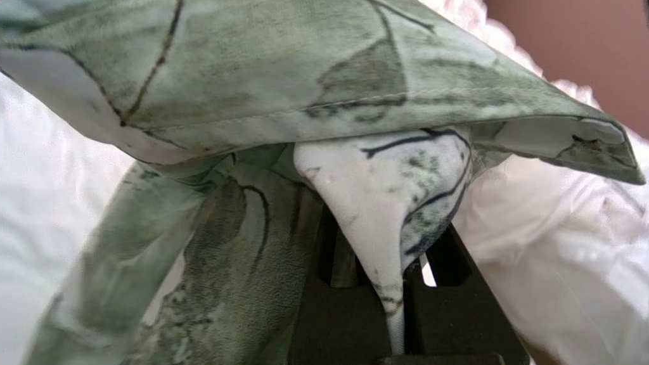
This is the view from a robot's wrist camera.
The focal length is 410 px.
> What's the range from the camera to pixel (573, 1)? (in feet)
6.6
> Which sits in front relative to the camera, pixel (622, 32) or pixel (527, 220)?
pixel (527, 220)
> Find which of pixel (596, 197) and pixel (578, 52) lies farther from the camera.
pixel (578, 52)
> From the viewpoint of this shot, is pixel (38, 275) under 3 feet away?
Yes
> Depth estimate for pixel (538, 12), please. (in feet)
7.0
> Estimate, in the real 3D scene, the distance from pixel (622, 32) to pixel (538, 12). (in feet)
1.3
